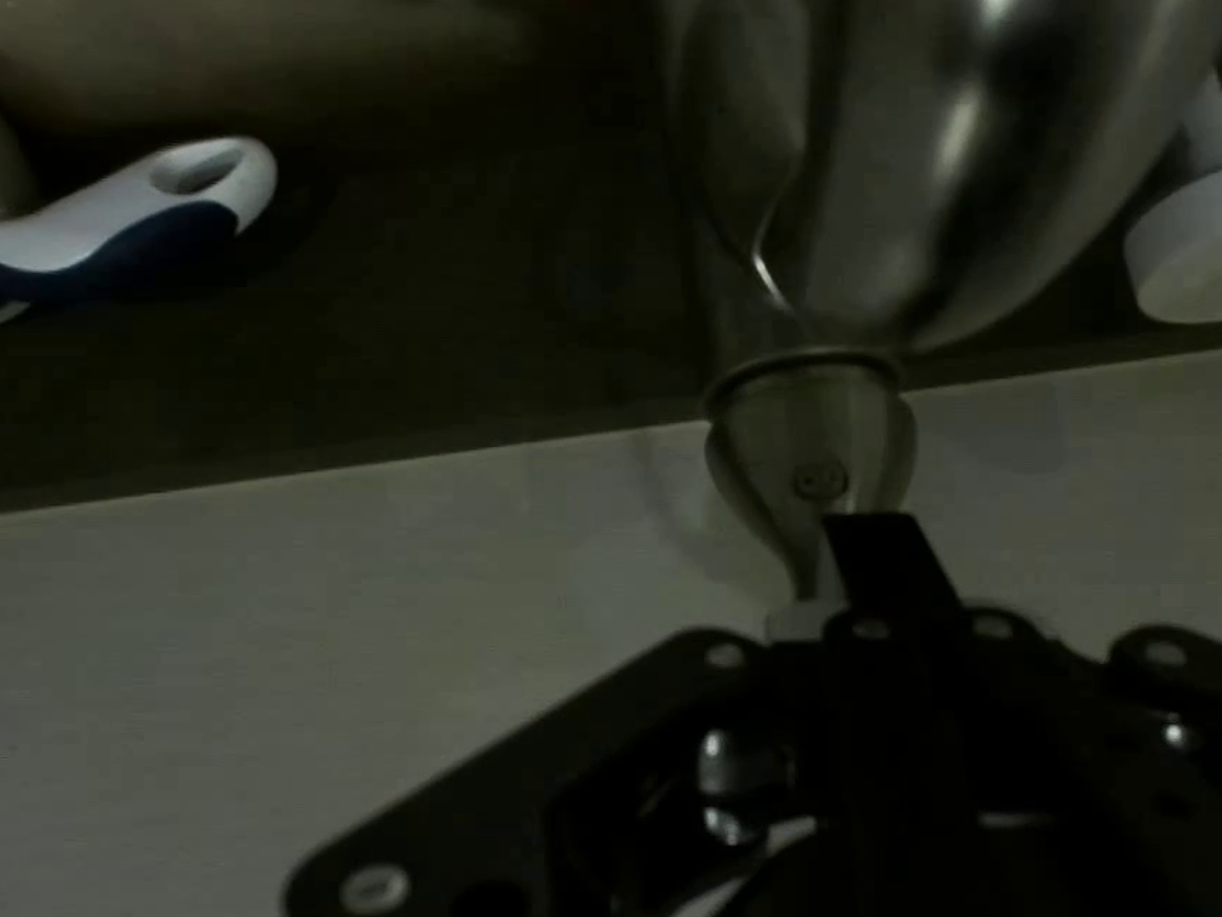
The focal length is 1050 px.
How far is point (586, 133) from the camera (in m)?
0.361
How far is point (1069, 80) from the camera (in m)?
0.081
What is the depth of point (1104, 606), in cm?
34.0
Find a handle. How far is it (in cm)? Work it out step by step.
Position in the image: (139, 222)
Endpoints: (73, 195), (96, 295)
Apparent size = sqrt((96 - 73)**2 + (295 - 195)**2) = 103 px
Actual size ~ 2.9 cm
Distance from the camera = focal length * actual size / apparent size = 1050 * 2.9 / 103 = 29.6 cm
